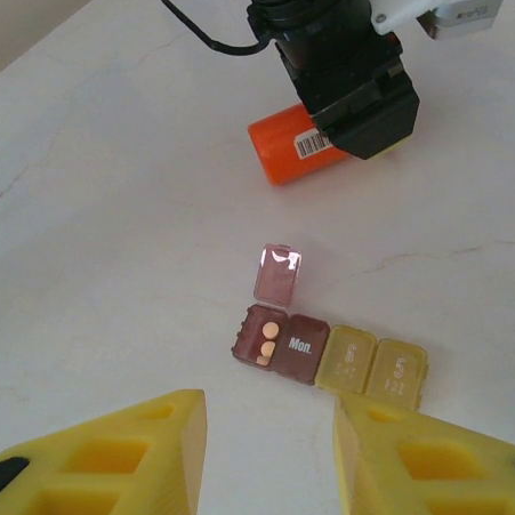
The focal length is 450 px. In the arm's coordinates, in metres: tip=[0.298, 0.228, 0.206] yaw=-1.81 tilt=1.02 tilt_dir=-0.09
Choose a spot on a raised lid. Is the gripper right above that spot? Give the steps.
Raised lid: at (279, 272)
Going straight down, the gripper lands at: (345, 477)
Gap right in the picture ≈ -0.031 m
Gap up in the picture ≈ 0.119 m
Picture right, in the arm's axes = (cos(yaw), sin(yaw)) = (cos(-1.81), sin(-1.81)) = (-0.237, -0.972)
Picture up, in the arm's axes = (-sin(yaw), cos(yaw)) = (0.972, -0.237)
Move = gap right · picture right + gap up · picture up = -0.031 · (-0.237, -0.972) + 0.119 · (0.972, -0.237) = (0.123, 0.002) m
Goal = tip + move = (0.298, 0.228) + (0.123, 0.002) = (0.421, 0.230) m
Distance to move = √(0.123² + 0.002²) = 0.123 m
Lined up (within 0.02 m)? 0.123 ≥ 0.02, so no
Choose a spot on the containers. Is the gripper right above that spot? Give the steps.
Containers: at (329, 356)
Going straight down, the gripper lands at: (345, 477)
Gap right in the picture ≈ -0.002 m
Gap up in the picture ≈ 0.063 m
Picture right, in the arm's axes = (cos(yaw), sin(yaw)) = (cos(-1.81), sin(-1.81)) = (-0.237, -0.972)
Picture up, in the arm's axes = (-sin(yaw), cos(yaw)) = (0.972, -0.237)
Move = gap right · picture right + gap up · picture up = -0.002 · (-0.237, -0.972) + 0.063 · (0.972, -0.237) = (0.062, -0.013) m
Goal = tip + move = (0.298, 0.228) + (0.062, -0.013) = (0.360, 0.215) m
Distance to move = √(0.062² + (-0.013)²) = 0.063 m
Lined up (within 0.02 m)? 0.063 ≥ 0.02, so no
